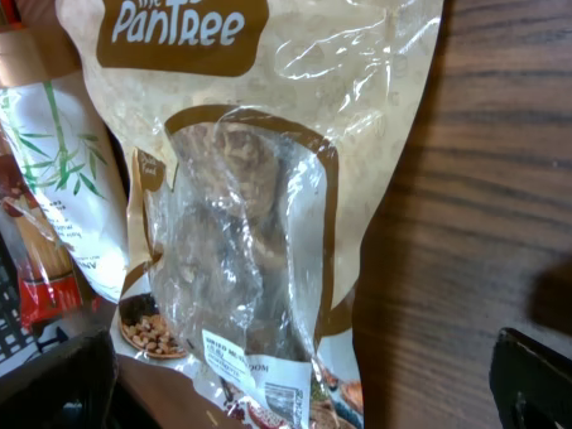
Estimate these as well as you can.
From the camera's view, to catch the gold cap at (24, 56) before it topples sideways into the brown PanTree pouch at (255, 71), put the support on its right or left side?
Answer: right
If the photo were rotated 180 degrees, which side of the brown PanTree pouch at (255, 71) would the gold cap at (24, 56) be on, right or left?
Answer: right
